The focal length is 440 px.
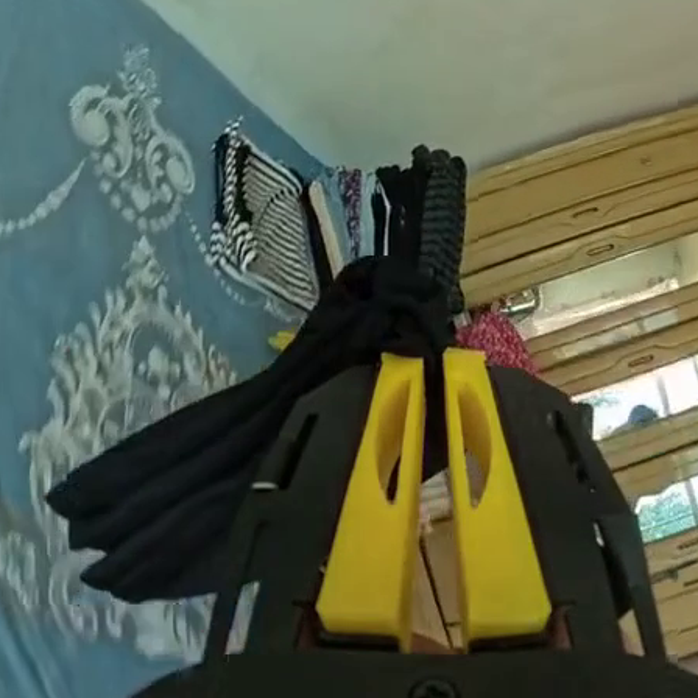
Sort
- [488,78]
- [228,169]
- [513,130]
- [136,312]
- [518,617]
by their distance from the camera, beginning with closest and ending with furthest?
[518,617]
[136,312]
[228,169]
[488,78]
[513,130]

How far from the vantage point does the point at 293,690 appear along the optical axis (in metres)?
0.047

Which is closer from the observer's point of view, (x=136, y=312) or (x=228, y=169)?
(x=136, y=312)

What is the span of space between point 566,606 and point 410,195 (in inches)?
40.24

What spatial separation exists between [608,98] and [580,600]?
152.1 centimetres

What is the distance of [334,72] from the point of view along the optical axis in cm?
90.6

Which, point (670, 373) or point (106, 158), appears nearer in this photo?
point (106, 158)

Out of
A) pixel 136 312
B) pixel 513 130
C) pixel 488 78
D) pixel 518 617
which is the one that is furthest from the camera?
pixel 513 130

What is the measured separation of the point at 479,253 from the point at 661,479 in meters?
0.928

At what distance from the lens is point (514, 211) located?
4.297 ft

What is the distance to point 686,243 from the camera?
3.567 feet

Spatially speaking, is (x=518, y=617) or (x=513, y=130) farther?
(x=513, y=130)

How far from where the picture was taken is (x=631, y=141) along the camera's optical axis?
115.2 centimetres

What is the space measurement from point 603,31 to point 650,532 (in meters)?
1.459

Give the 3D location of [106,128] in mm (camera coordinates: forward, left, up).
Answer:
(502, 332, 288)

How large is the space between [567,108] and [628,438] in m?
1.056

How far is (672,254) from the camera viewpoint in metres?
1.109

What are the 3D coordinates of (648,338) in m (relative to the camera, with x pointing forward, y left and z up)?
(1.118, -0.903, 0.039)

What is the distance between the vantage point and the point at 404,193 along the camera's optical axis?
0.996 metres

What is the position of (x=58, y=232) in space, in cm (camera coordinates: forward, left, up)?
(40.7, 31.2, 12.1)

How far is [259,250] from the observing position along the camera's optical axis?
0.731 metres

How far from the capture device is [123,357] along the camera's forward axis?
45.0 centimetres

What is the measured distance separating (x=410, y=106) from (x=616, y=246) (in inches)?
29.44
